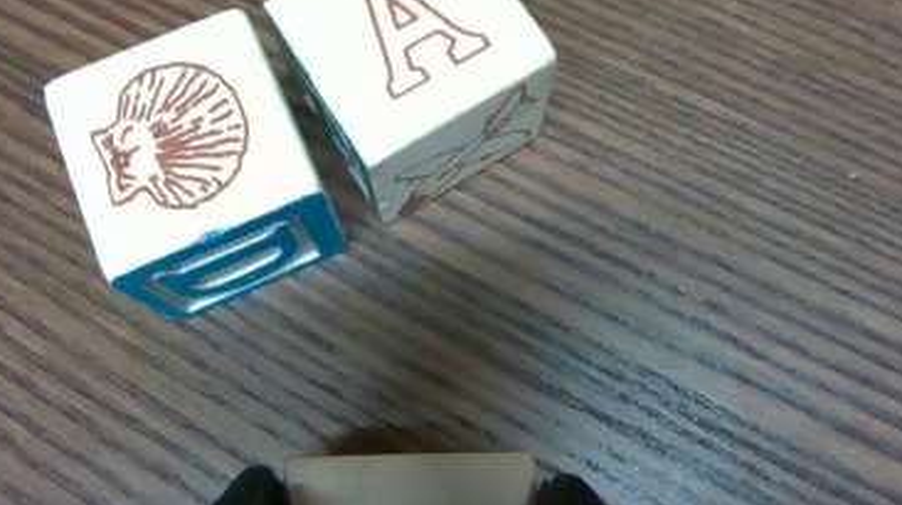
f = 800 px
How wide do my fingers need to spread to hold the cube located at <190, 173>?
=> 2.9 cm
